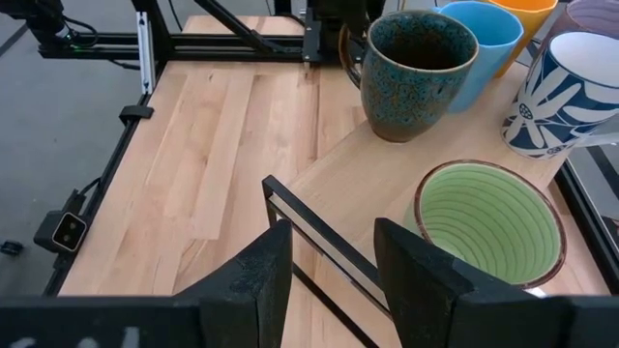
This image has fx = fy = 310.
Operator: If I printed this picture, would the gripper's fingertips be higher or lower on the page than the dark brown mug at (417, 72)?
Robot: lower
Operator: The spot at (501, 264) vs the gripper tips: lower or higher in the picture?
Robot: lower
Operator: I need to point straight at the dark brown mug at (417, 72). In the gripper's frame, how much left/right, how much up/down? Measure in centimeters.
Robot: right 8.2 cm, then up 4.5 cm
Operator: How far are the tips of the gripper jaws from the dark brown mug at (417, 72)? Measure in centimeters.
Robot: 20.4 cm
